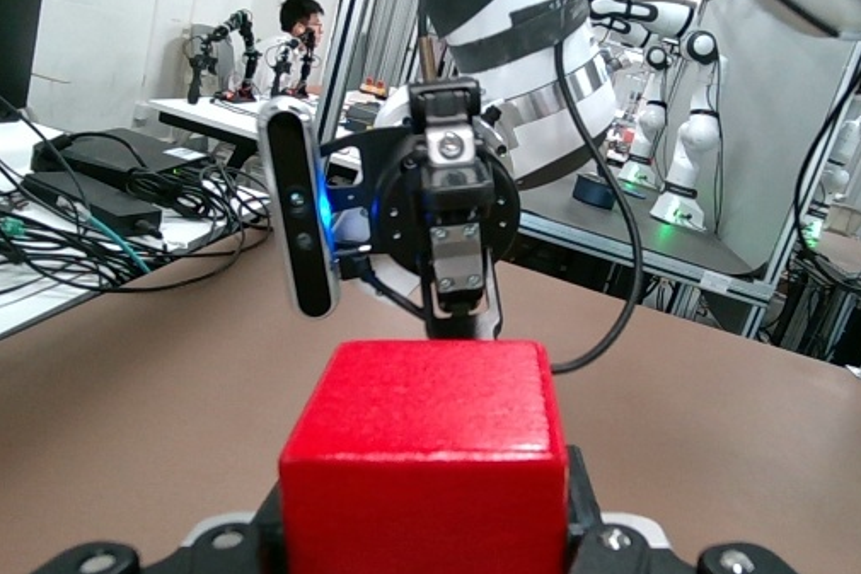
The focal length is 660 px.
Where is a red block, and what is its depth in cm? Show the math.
Pixel: (427, 474)
Edge pixels: (280, 486), (566, 486)
Span in pixels = 566 − 280 = 286 px
Physical span ≈ 4.9 cm
Distance = focal length × physical span ÷ span in pixels = 660 × 4.9 ÷ 286 = 11.3 cm
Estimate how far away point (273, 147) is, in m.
0.307
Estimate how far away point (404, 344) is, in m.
0.151
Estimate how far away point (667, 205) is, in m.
2.550
